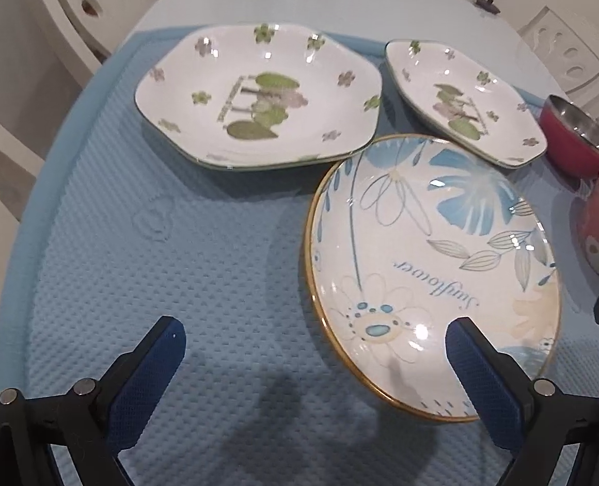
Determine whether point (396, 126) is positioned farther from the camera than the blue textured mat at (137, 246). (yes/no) yes
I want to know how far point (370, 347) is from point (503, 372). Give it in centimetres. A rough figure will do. 10 cm
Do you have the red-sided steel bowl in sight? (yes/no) yes
